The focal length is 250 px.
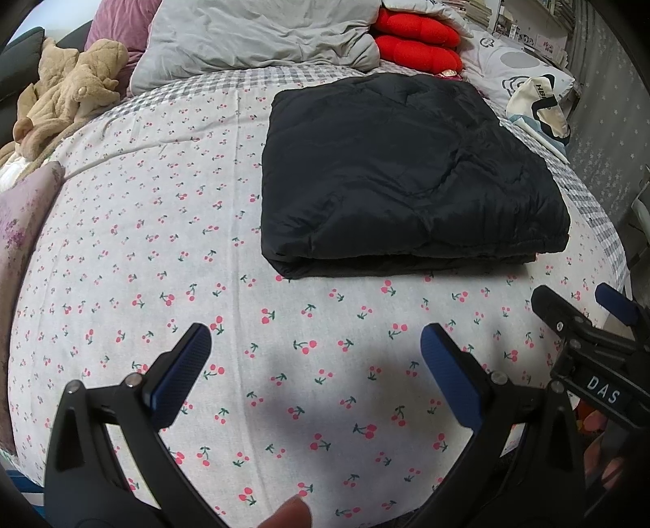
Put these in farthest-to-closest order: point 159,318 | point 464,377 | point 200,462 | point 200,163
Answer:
point 200,163 → point 159,318 → point 200,462 → point 464,377

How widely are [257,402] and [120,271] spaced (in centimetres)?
19.9

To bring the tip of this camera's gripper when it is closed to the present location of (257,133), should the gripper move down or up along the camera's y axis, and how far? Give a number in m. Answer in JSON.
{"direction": "up", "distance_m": 0.252}

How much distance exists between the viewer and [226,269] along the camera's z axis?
0.22m

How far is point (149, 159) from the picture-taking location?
12.57 inches

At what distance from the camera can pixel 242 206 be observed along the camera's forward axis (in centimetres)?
26.8

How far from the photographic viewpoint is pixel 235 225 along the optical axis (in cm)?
25.1

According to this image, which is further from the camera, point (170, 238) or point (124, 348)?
point (170, 238)

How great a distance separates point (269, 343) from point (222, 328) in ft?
0.14

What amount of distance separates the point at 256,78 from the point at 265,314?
0.60 meters

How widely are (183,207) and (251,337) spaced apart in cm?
18.6

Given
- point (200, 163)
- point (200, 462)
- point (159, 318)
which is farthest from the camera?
point (200, 163)

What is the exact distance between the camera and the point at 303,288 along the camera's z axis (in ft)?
0.69

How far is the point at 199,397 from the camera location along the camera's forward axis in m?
0.15

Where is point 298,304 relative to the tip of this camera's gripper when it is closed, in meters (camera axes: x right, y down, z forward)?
(-0.016, -0.003, 0.071)

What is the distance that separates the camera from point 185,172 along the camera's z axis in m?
0.30

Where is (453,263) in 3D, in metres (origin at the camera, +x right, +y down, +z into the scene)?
(0.137, -0.002, 0.227)

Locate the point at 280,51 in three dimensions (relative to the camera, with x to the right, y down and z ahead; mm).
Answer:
(-109, -605, 508)

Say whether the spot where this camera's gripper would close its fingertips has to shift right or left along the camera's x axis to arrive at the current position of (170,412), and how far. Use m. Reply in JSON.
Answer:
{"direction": "left", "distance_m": 0.051}

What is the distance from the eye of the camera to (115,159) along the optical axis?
313 millimetres

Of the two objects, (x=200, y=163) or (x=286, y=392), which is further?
(x=200, y=163)

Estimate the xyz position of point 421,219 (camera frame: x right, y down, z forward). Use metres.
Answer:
(0.078, -0.034, 0.176)

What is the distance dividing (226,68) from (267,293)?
674 millimetres

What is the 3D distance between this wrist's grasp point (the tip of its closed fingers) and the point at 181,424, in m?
0.14

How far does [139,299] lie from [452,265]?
1.019ft

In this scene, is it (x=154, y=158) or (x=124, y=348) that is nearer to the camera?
(x=124, y=348)

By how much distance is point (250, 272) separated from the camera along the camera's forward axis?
0.716 ft
